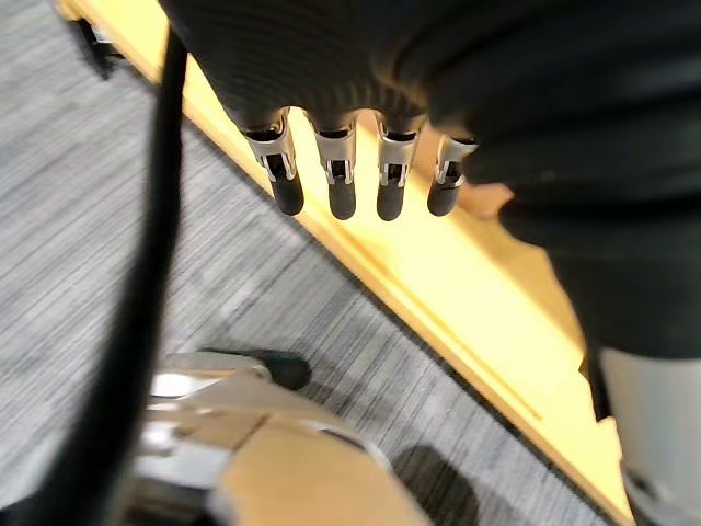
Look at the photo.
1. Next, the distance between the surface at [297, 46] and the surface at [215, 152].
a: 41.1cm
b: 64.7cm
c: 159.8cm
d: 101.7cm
b
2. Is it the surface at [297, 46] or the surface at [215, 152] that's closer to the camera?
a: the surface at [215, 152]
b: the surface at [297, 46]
b
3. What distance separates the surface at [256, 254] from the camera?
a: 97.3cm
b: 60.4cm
b
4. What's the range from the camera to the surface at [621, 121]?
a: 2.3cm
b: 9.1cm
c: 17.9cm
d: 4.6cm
d
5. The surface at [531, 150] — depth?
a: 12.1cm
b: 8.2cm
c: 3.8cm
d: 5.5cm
d
